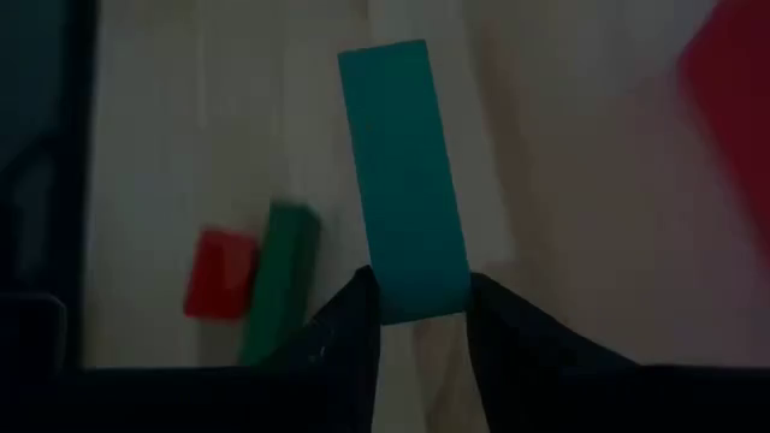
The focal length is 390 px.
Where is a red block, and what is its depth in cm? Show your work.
Pixel: (220, 276)
Endpoints: (213, 319), (230, 231)
Span in pixels = sqrt((230 - 213)**2 + (319 - 231)**2) = 90 px
Actual span ~ 3.3 cm
Distance = focal length * actual span / span in pixels = 390 * 3.3 / 90 = 14.3 cm
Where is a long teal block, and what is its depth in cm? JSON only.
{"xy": [403, 181], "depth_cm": 10.0}
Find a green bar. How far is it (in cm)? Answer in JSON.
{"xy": [279, 282], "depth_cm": 14.3}
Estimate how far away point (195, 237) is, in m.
0.177
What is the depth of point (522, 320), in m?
0.075
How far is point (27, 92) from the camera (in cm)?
20.1
